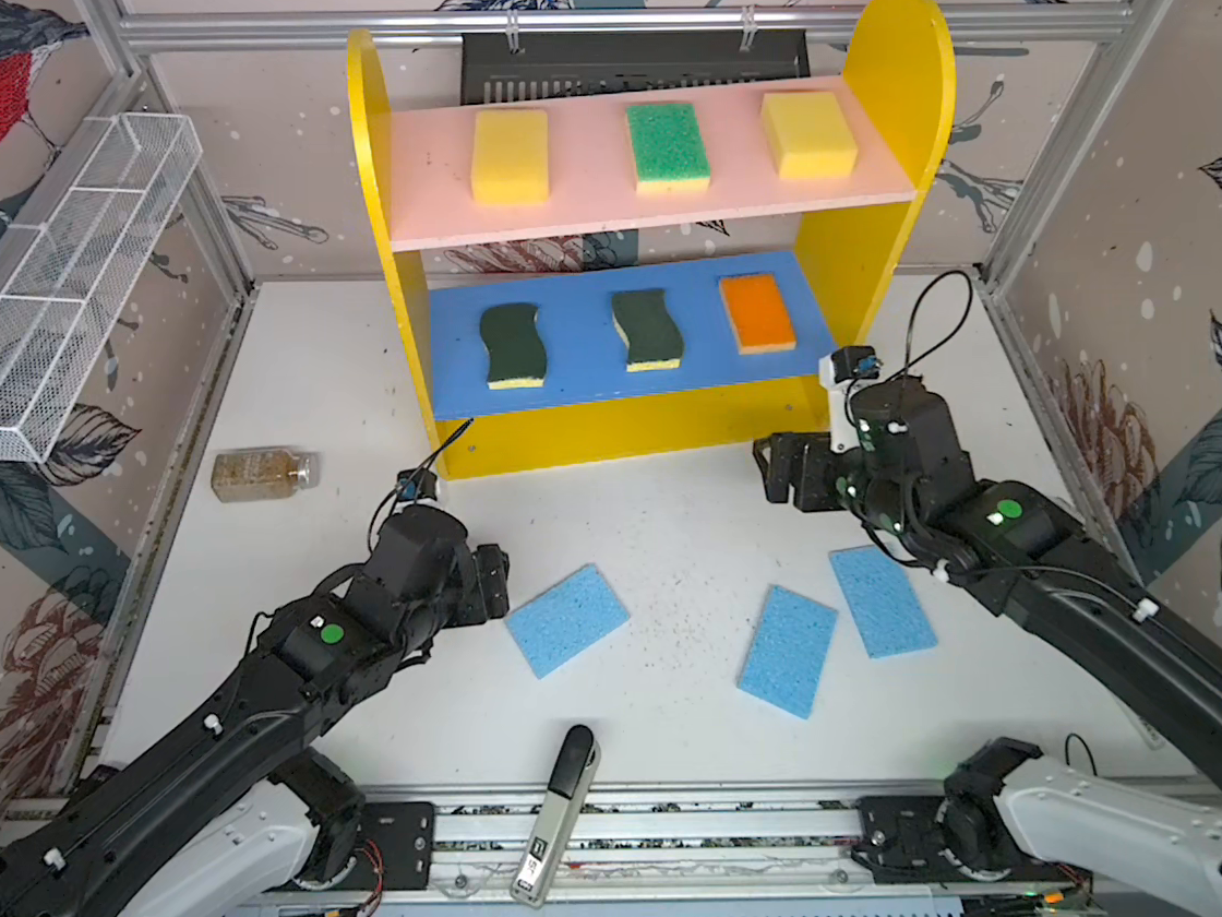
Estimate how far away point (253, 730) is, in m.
0.505
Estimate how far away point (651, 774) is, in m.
0.791
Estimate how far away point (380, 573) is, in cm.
61.0
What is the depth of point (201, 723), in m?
0.498
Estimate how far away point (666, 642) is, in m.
0.877
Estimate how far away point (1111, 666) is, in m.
0.482
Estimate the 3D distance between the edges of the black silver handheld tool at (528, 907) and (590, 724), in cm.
15.5
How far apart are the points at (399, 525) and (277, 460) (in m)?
0.432
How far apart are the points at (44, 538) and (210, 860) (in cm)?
44.4
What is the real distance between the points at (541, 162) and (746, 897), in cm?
69.9
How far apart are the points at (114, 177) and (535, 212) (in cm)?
52.9
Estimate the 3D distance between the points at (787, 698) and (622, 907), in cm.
24.9
